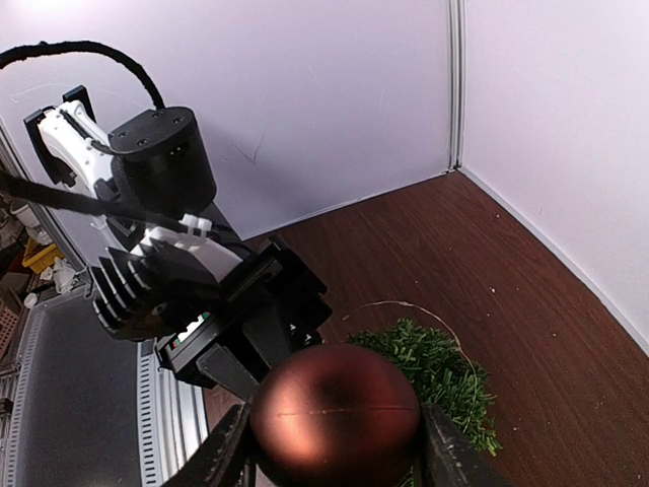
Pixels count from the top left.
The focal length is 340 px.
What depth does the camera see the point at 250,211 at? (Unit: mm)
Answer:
About 791 mm.
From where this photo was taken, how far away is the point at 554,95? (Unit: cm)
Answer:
I'd say 50.0 cm.
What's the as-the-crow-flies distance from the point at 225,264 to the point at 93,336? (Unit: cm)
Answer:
65.8 cm
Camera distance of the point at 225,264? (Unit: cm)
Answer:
That's 17.4 cm.
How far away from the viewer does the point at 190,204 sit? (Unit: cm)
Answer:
The camera is 19.8 cm from the point at 190,204.
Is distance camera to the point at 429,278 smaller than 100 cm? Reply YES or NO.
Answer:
YES
